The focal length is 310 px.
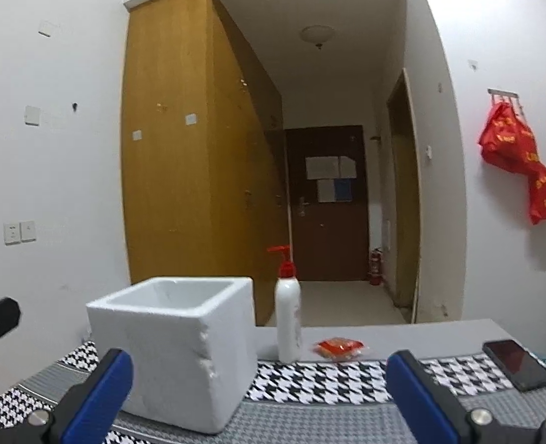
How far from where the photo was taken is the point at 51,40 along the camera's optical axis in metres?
1.04

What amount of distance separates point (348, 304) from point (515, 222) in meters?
2.10

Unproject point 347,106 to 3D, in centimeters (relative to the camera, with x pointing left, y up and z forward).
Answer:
(-100.1, 157.9, 386.3)

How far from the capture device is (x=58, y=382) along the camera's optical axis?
15.28 inches

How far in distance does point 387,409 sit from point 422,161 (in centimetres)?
193.5

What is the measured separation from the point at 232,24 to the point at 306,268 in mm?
3092

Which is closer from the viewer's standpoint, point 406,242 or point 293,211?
point 406,242

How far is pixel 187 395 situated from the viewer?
0.986 feet

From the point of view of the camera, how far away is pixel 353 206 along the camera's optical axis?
12.887 feet

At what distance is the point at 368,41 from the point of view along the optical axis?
8.069 ft

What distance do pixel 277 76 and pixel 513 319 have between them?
3383 mm

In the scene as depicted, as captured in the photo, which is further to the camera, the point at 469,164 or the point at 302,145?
the point at 302,145

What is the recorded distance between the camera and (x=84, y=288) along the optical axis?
1326mm

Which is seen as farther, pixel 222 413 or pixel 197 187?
pixel 197 187

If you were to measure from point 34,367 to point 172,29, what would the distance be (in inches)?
78.78

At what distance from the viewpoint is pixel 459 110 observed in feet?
3.96

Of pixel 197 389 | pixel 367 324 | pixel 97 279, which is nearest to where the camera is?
pixel 197 389

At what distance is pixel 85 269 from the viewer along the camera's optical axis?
4.442 ft

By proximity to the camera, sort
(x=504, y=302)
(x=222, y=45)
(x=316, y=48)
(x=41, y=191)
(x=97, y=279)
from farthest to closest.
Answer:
(x=316, y=48) → (x=222, y=45) → (x=97, y=279) → (x=504, y=302) → (x=41, y=191)

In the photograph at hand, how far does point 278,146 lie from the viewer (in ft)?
11.99

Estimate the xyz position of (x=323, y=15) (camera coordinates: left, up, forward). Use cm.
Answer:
(-42.3, 171.4, 207.2)

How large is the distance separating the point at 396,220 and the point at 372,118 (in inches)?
66.55

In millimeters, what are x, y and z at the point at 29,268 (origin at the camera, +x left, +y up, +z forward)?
(1042, -160, 997)
